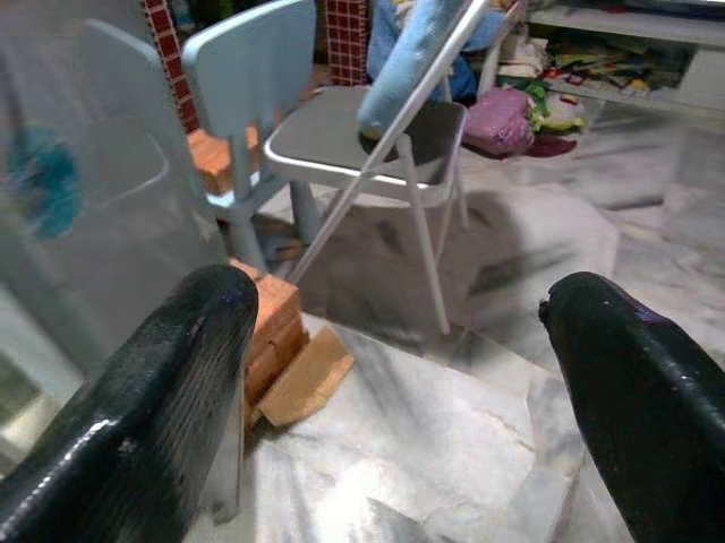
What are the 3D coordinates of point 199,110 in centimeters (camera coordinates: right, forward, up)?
(-28.0, 78.4, 27.0)

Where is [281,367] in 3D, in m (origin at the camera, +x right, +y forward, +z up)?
(-0.168, 0.946, -0.206)

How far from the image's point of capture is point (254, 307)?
0.105 meters

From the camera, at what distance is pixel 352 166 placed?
2.801 ft

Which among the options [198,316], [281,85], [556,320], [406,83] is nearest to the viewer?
[198,316]

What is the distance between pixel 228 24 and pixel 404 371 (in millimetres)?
743

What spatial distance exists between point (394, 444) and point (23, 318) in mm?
645

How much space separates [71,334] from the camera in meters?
0.570

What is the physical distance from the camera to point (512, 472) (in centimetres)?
84.3

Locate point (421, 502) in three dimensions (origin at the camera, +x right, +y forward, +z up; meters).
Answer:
(0.105, 0.811, -0.418)

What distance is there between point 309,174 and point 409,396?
19.46 inches

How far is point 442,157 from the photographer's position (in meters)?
0.866

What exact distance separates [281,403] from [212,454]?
0.849m

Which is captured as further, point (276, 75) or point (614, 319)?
point (276, 75)

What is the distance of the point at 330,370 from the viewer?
0.982 meters

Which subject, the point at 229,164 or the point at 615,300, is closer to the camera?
the point at 615,300

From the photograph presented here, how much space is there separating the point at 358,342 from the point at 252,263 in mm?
309

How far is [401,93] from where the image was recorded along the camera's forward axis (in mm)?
782

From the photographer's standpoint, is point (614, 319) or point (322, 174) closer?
point (614, 319)

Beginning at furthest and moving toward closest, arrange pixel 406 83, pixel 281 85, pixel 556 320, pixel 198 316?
pixel 281 85 → pixel 406 83 → pixel 556 320 → pixel 198 316

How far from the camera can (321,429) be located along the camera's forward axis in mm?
907

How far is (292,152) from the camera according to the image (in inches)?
35.06

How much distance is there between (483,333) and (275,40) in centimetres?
75.8
